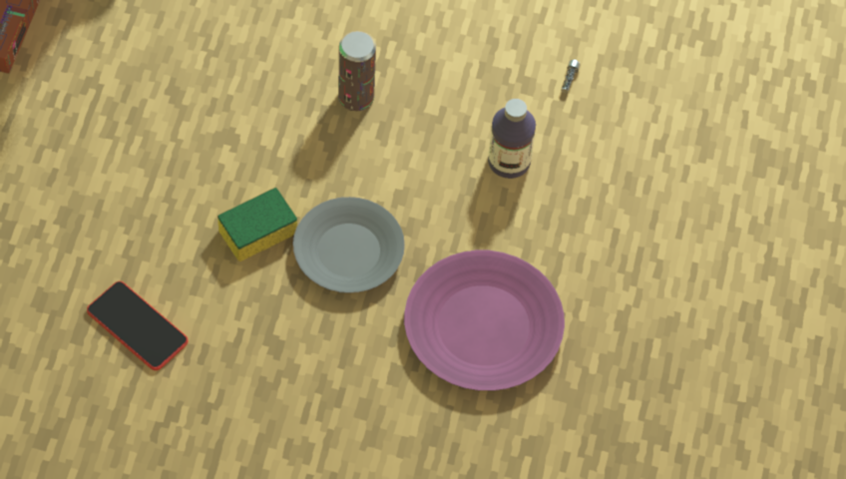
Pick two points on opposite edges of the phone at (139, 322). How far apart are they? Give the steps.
Real span ≈ 6.6 cm
Endpoints: (122, 343), (152, 307)
Span in pixels = √((152 − 122)² + (343 − 307)²) = 47 px
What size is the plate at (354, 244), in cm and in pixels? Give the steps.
Real span ≈ 15.5 cm
Endpoints: (293, 244), (404, 244)
Span in pixels = 404 − 293 = 111 px
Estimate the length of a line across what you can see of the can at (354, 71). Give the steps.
Real span ≈ 5.1 cm
Endpoints: (338, 71), (374, 71)
Span in pixels = 374 − 338 = 36 px
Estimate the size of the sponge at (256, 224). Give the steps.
Real span ≈ 10.2 cm
Endpoints: (225, 240), (290, 208)
Span in pixels = √((290 − 225)² + (240 − 208)²) = 72 px
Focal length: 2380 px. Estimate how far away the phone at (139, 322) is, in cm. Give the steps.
Distance = focal length × real span / span in pixels = 2380 × 6.6 / 47 = 334.2 cm
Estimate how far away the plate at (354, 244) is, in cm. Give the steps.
Distance = focal length × real span / span in pixels = 2380 × 15.5 / 111 = 332.3 cm
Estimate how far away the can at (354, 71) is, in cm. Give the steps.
Distance = focal length × real span / span in pixels = 2380 × 5.1 / 36 = 337.2 cm
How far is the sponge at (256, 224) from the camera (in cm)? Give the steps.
Distance = focal length × real span / span in pixels = 2380 × 10.2 / 72 = 337.2 cm
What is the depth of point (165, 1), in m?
3.57
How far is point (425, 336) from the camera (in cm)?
327.9
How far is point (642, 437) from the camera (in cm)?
322.5
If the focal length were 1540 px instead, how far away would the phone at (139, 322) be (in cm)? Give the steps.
Distance = focal length × real span / span in pixels = 1540 × 6.6 / 47 = 216.3 cm
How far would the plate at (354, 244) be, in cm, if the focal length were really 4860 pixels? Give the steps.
Distance = focal length × real span / span in pixels = 4860 × 15.5 / 111 = 678.6 cm
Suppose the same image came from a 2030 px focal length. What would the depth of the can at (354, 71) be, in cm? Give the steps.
Distance = focal length × real span / span in pixels = 2030 × 5.1 / 36 = 287.6 cm
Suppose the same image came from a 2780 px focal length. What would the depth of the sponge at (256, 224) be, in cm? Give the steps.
Distance = focal length × real span / span in pixels = 2780 × 10.2 / 72 = 393.8 cm
